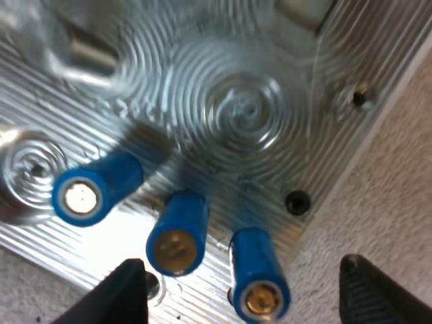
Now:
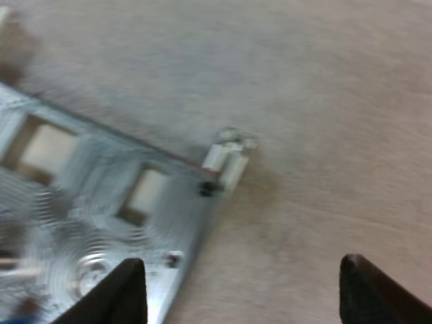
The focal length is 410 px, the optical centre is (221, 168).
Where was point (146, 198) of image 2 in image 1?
out of view
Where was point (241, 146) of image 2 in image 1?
out of view
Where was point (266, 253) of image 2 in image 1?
out of view
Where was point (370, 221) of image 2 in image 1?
out of view
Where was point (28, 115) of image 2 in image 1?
out of view
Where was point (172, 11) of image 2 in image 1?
out of view
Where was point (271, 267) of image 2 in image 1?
out of view
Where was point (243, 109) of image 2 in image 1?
out of view
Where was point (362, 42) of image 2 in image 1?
out of view
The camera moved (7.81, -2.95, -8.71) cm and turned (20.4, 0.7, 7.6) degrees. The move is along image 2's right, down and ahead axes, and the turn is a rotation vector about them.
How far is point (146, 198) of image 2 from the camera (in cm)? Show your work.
Match in image 1: out of view, so can't triangulate
Estimated depth: about 25.2 cm
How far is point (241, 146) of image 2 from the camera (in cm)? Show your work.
Match in image 1: out of view, so can't triangulate
Estimated depth: about 30.9 cm
